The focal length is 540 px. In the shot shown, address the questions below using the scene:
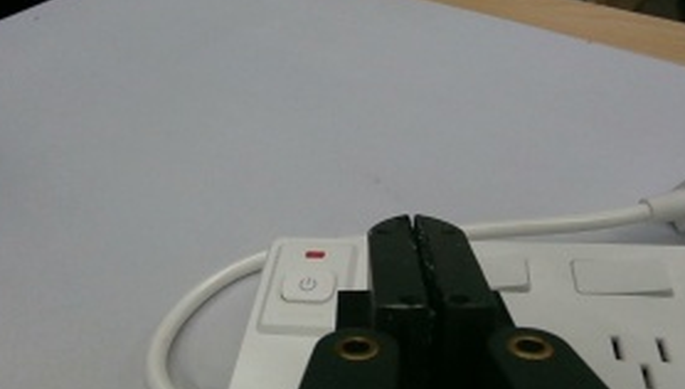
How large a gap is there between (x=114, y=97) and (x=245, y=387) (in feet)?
0.817

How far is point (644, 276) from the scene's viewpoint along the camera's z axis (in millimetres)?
166

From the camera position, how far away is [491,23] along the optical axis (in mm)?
361

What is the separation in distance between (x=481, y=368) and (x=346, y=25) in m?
0.342

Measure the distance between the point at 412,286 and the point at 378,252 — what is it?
1.2 cm

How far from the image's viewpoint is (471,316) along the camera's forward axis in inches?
2.88

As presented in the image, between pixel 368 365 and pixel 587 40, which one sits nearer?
pixel 368 365

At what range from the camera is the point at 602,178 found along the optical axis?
239 millimetres

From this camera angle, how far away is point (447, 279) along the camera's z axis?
80 mm

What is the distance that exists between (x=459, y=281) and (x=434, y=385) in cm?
1.6

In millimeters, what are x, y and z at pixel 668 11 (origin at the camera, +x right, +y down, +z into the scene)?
(951, -534, 1541)

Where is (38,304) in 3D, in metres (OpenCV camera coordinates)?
(-0.125, 0.046, 0.224)

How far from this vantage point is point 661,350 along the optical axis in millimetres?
150

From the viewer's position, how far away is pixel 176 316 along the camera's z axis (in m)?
0.202

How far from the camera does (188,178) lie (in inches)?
10.79

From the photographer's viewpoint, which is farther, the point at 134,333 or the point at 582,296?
the point at 134,333

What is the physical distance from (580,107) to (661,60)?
7.2 centimetres

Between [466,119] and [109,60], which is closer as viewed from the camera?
[466,119]

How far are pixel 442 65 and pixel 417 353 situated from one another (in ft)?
0.907

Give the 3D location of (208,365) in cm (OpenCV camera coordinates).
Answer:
(-4.8, 6.2, 19.1)

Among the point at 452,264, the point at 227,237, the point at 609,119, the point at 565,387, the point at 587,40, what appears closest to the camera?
the point at 565,387

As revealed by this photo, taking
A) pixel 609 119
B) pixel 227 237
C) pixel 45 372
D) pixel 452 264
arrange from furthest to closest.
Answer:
pixel 609 119
pixel 227 237
pixel 45 372
pixel 452 264

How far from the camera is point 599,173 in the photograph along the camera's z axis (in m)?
0.242
